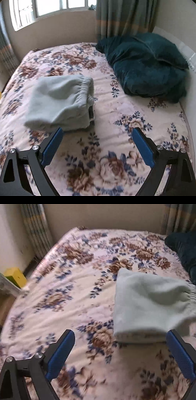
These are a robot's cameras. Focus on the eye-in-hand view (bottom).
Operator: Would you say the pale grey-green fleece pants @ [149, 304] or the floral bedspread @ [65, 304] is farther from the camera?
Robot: the floral bedspread
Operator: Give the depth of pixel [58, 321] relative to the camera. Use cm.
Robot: 58.2 centimeters
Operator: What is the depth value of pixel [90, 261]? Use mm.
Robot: 816 millimeters
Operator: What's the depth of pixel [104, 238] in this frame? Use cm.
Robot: 99.2 centimeters
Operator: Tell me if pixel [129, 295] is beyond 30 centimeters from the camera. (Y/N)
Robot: Y
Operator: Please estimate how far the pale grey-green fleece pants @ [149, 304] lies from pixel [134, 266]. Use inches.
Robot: 18.8 inches
